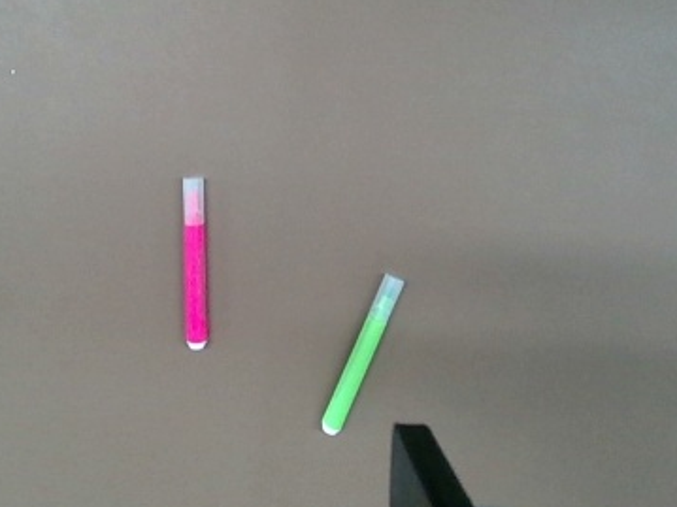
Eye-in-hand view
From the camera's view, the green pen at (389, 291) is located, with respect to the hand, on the right.
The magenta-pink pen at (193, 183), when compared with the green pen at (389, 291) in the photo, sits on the left.
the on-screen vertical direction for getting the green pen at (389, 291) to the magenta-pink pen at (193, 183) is up
